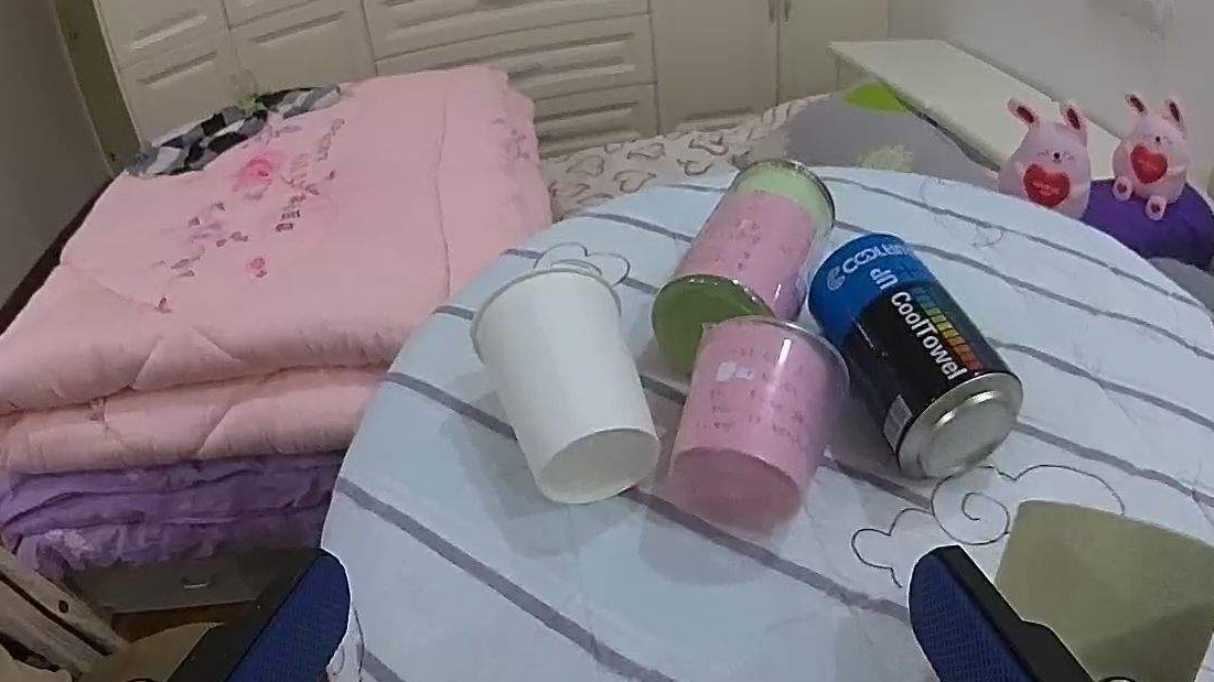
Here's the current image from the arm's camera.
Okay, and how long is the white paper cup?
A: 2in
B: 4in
B
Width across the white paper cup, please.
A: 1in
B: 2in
B
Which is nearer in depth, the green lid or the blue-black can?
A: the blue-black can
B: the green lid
A
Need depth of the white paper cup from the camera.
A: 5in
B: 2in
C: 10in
C
